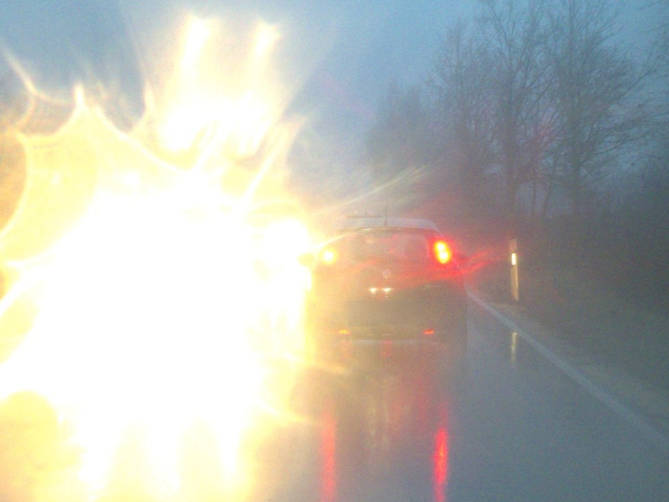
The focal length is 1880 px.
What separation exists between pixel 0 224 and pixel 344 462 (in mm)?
14924

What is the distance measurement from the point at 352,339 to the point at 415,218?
4.33 feet

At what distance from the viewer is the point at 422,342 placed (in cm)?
1809

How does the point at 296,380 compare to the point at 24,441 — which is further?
the point at 296,380

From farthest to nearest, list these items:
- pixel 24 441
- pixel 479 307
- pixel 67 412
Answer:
pixel 479 307, pixel 67 412, pixel 24 441

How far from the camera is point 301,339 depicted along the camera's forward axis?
18.2 m

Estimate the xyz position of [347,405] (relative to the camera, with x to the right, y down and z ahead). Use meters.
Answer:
(0.13, 1.48, 18.14)

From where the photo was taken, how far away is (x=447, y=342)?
1819cm

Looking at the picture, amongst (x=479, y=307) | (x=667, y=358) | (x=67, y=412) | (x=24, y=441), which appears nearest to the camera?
(x=24, y=441)

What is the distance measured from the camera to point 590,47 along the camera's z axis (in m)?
49.8

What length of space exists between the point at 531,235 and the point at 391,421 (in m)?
14.0

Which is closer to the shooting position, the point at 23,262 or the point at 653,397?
the point at 653,397

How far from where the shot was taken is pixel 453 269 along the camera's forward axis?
1820 centimetres

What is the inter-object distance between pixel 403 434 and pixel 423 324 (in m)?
1.07

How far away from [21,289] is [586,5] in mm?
23275

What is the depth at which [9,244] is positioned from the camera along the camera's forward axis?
3172 centimetres

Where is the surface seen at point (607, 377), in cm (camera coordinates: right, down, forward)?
(257, 119, 1763)

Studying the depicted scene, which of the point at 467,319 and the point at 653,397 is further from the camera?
the point at 467,319

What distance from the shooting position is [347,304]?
1811 cm

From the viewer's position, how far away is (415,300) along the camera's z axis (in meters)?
18.1

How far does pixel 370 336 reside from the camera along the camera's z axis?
18.1 m

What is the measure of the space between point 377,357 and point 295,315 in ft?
2.95

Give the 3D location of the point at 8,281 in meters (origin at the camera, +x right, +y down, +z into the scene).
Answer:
(-5.48, 0.51, 31.77)
